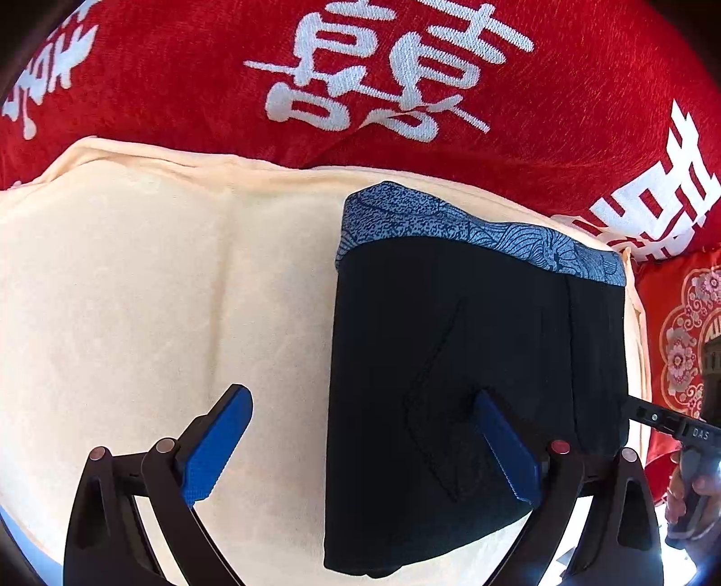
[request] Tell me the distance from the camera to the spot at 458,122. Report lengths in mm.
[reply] approximately 164 millimeters
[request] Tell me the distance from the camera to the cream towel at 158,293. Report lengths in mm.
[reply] approximately 158 millimeters
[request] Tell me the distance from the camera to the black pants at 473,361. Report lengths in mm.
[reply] approximately 118 millimeters
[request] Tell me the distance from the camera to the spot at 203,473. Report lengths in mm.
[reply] approximately 64 millimeters
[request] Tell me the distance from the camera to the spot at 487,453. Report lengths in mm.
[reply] approximately 104 millimeters
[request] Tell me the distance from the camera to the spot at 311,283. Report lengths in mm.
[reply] approximately 192 millimeters
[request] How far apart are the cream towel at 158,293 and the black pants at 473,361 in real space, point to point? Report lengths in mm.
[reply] approximately 203 millimeters
